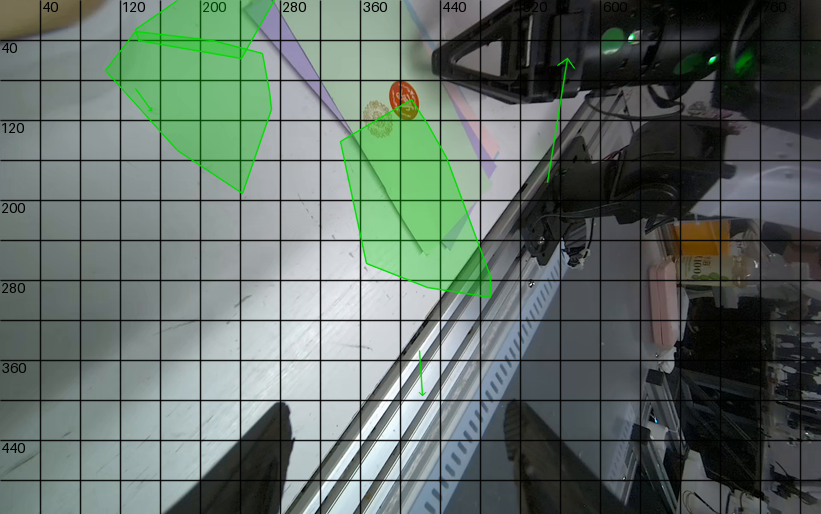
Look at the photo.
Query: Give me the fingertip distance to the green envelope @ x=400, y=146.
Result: 0.204 m
